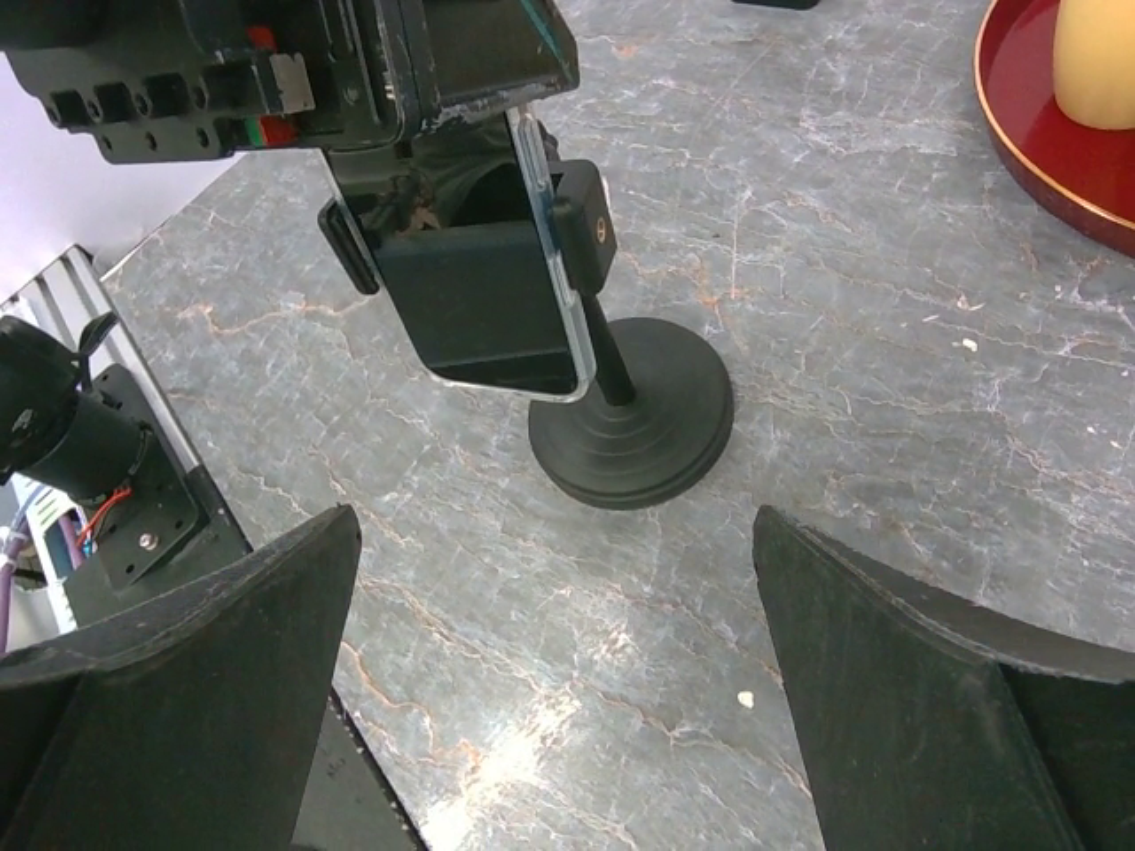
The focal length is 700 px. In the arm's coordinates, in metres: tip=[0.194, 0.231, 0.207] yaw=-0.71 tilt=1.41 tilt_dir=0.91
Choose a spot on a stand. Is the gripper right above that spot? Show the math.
Stand: at (648, 429)
Going straight down, the gripper lands at: (696, 685)
Gap right in the image ~ -0.009 m
Gap up in the image ~ 0.122 m
Image right, in the arm's axes = (cos(yaw), sin(yaw)) = (cos(-0.71), sin(-0.71)) = (0.758, -0.652)
Image up, in the arm's axes = (-sin(yaw), cos(yaw)) = (0.652, 0.758)
Move = gap right * image right + gap up * image up = -0.009 * (0.758, -0.652) + 0.122 * (0.652, 0.758) = (0.073, 0.098) m
New position = tip + move = (0.194, 0.231) + (0.073, 0.098) = (0.267, 0.329) m
Distance to move = sqrt(0.073**2 + 0.098**2) = 0.122 m
Lined up (within 0.02 m)? 0.122 >= 0.02, so no
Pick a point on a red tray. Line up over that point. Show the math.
Red tray: at (1077, 169)
Going straight down, the gripper lands at: (696, 685)
Gap right in the image ~ 0.228 m
Gap up in the image ~ 0.241 m
Image right, in the arm's axes = (cos(yaw), sin(yaw)) = (cos(-0.71), sin(-0.71)) = (0.758, -0.652)
Image up, in the arm's axes = (-sin(yaw), cos(yaw)) = (0.652, 0.758)
Move = gap right * image right + gap up * image up = 0.228 * (0.758, -0.652) + 0.241 * (0.652, 0.758) = (0.330, 0.034) m
New position = tip + move = (0.194, 0.231) + (0.330, 0.034) = (0.524, 0.265) m
Distance to move = sqrt(0.330**2 + 0.034**2) = 0.332 m
Lined up before moving (within 0.02 m)? 0.332 >= 0.02, so no
